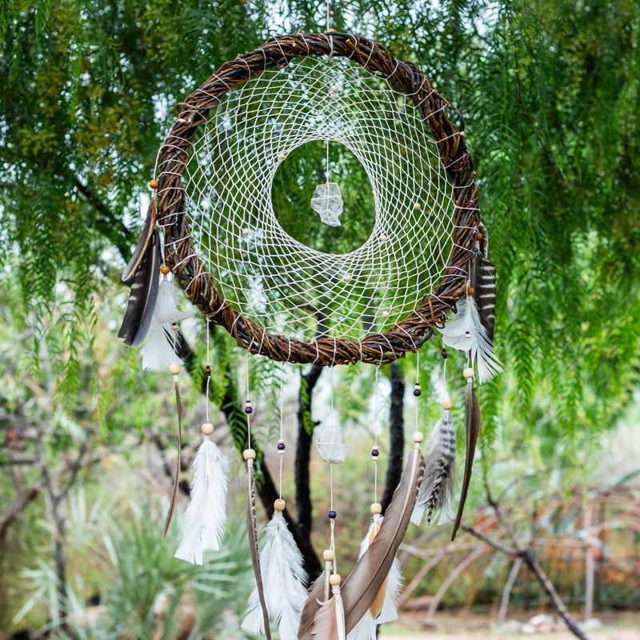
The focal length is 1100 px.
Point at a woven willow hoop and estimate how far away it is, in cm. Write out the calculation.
Position in the image: (205, 281)
Opposite edges: (258, 50), (380, 362)
Size in pixels = sqrt((380 - 258)**2 + (362 - 50)**2) = 335 px
Physical size ~ 32.2 cm
Distance = focal length * physical size / size in pixels = 1100 * 32.2 / 335 = 105.7 cm
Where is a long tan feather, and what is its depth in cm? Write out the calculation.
Position in the image: (382, 545)
Opposite edges: (346, 631), (422, 455)
Size in pixels = sqrt((422 - 346)**2 + (631 - 455)**2) = 192 px
Physical size ~ 18.2 cm
Distance = focal length * physical size / size in pixels = 1100 * 18.2 / 192 = 104.3 cm
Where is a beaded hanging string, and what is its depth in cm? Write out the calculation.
Position in the image: (204, 489)
Opposite edges: (199, 563), (206, 321)
Size in pixels = sqrt((206 - 199)**2 + (563 - 321)**2) = 242 px
Physical size ~ 23.0 cm
Distance = focal length * physical size / size in pixels = 1100 * 23.0 / 242 = 104.5 cm
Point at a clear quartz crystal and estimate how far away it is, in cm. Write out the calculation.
Position in the image: (328, 203)
Opposite edges: (325, 182), (332, 226)
Size in pixels = sqrt((332 - 325)**2 + (226 - 182)**2) = 45 px
Physical size ~ 4.8 cm
Distance = focal length * physical size / size in pixels = 1100 * 4.8 / 45 = 117.3 cm
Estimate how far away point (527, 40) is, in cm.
124.1
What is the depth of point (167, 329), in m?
1.052
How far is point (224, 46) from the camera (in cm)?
127.0
